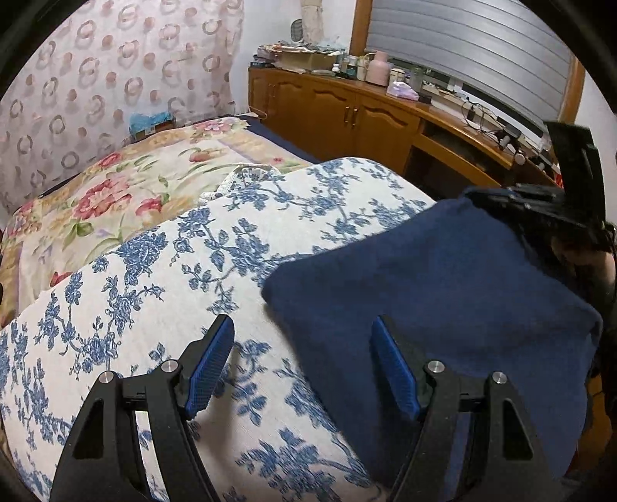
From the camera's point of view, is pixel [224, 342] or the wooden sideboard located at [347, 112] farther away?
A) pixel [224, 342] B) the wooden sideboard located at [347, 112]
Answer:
B
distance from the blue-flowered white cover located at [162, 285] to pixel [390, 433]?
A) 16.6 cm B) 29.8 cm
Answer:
A
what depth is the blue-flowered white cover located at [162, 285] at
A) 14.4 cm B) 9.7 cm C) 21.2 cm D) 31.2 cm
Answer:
A
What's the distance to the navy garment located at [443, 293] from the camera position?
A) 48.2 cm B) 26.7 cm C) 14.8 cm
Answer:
C
